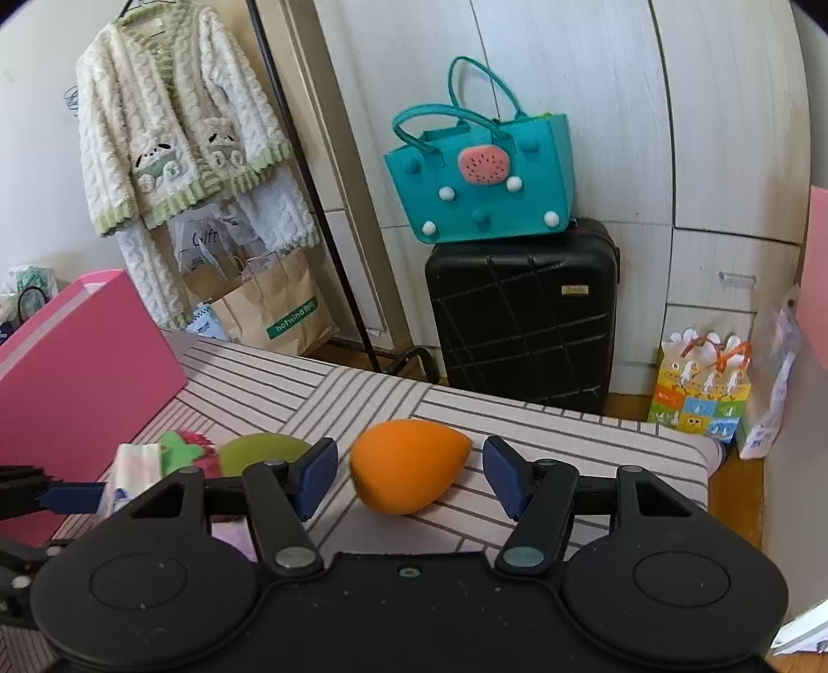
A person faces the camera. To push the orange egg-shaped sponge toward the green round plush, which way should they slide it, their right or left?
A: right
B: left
A
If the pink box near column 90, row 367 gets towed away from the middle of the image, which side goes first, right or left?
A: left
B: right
A
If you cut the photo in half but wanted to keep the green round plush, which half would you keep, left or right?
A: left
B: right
A
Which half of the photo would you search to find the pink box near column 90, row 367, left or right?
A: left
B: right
A
